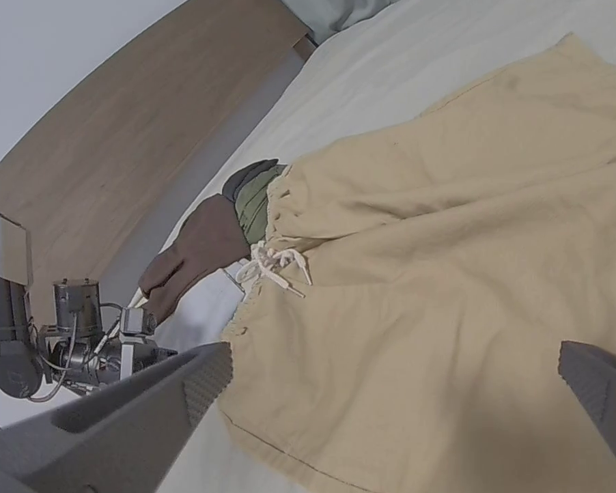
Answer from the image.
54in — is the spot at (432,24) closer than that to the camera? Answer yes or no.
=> Yes.
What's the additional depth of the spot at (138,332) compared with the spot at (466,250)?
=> 6.7in.
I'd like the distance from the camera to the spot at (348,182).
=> 15.2in.
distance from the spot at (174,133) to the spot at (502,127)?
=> 40.2in.
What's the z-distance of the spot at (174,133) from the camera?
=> 41.8in.
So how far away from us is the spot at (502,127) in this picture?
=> 10.2in.
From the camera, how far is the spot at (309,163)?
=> 18.3in.
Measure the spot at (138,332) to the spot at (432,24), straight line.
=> 29.5in.
